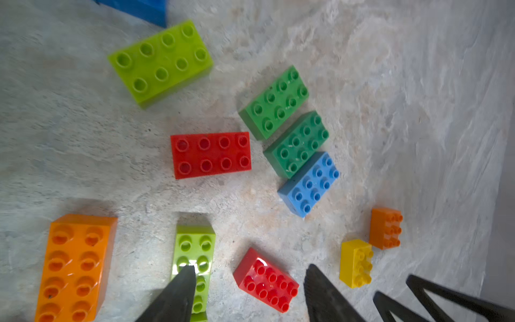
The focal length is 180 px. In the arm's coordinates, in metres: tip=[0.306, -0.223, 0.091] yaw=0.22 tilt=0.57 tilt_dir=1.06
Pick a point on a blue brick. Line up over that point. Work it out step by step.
Blue brick: at (303, 190)
Where the gripper would land: (217, 222)
Gap right in the picture ≈ 0.080 m
Gap up in the picture ≈ 0.025 m
Picture right, in the arm's axes = (cos(yaw), sin(yaw)) = (cos(0.22), sin(0.22)) = (0.976, 0.218)
Picture up, in the arm's axes = (-sin(yaw), cos(yaw)) = (-0.218, 0.976)
Move = gap right * picture right + gap up * picture up = 0.080 * (0.976, 0.218) + 0.025 * (-0.218, 0.976) = (0.073, 0.042) m
Goal = tip + move = (0.306, -0.223) + (0.073, 0.042) = (0.379, -0.181) m
Distance to move = sqrt(0.073^2 + 0.042^2) = 0.084 m
Already lined up (within 0.02 m)? 0.084 >= 0.02, so no
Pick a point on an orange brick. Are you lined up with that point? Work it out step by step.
Orange brick: at (387, 218)
Where the gripper would land: (217, 222)
Gap right in the picture ≈ 0.213 m
Gap up in the picture ≈ -0.017 m, ignoring height (the point only appears above the landing spot because of the viewpoint)
Picture right, in the arm's axes = (cos(yaw), sin(yaw)) = (cos(0.22), sin(0.22)) = (0.976, 0.218)
Picture up, in the arm's axes = (-sin(yaw), cos(yaw)) = (-0.218, 0.976)
Move = gap right * picture right + gap up * picture up = 0.213 * (0.976, 0.218) + (-0.017) * (-0.218, 0.976) = (0.212, 0.030) m
Goal = tip + move = (0.306, -0.223) + (0.212, 0.030) = (0.518, -0.193) m
Distance to move = sqrt(0.212^2 + 0.030^2) = 0.214 m
Lined up (within 0.02 m)? 0.214 >= 0.02, so no
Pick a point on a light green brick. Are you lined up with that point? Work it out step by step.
Light green brick: at (158, 65)
Where the gripper would land: (217, 222)
Gap right in the picture ≈ -0.045 m
Gap up in the picture ≈ 0.116 m
Picture right, in the arm's axes = (cos(yaw), sin(yaw)) = (cos(0.22), sin(0.22)) = (0.976, 0.218)
Picture up, in the arm's axes = (-sin(yaw), cos(yaw)) = (-0.218, 0.976)
Move = gap right * picture right + gap up * picture up = -0.045 * (0.976, 0.218) + 0.116 * (-0.218, 0.976) = (-0.069, 0.103) m
Goal = tip + move = (0.306, -0.223) + (-0.069, 0.103) = (0.237, -0.120) m
Distance to move = sqrt((-0.069)^2 + 0.103^2) = 0.124 m
Lined up (within 0.02 m)? 0.124 >= 0.02, so no
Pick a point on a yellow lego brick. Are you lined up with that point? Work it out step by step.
Yellow lego brick: at (356, 249)
Where the gripper would land: (217, 222)
Gap right in the picture ≈ 0.164 m
Gap up in the picture ≈ -0.048 m
Picture right, in the arm's axes = (cos(yaw), sin(yaw)) = (cos(0.22), sin(0.22)) = (0.976, 0.218)
Picture up, in the arm's axes = (-sin(yaw), cos(yaw)) = (-0.218, 0.976)
Move = gap right * picture right + gap up * picture up = 0.164 * (0.976, 0.218) + (-0.048) * (-0.218, 0.976) = (0.171, -0.011) m
Goal = tip + move = (0.306, -0.223) + (0.171, -0.011) = (0.477, -0.234) m
Distance to move = sqrt(0.171^2 + (-0.011)^2) = 0.171 m
Lined up (within 0.02 m)? 0.171 >= 0.02, so no
